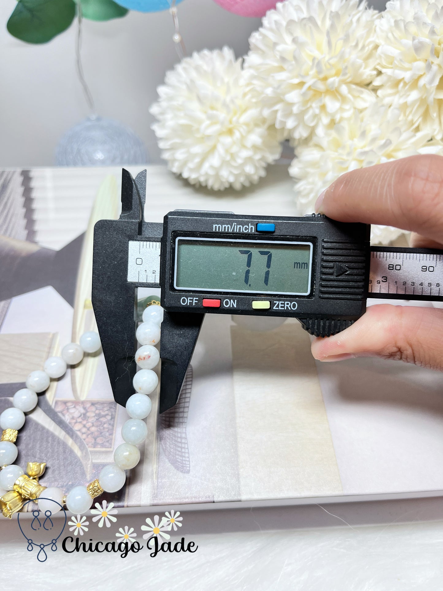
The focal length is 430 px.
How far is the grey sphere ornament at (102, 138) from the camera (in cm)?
24.8
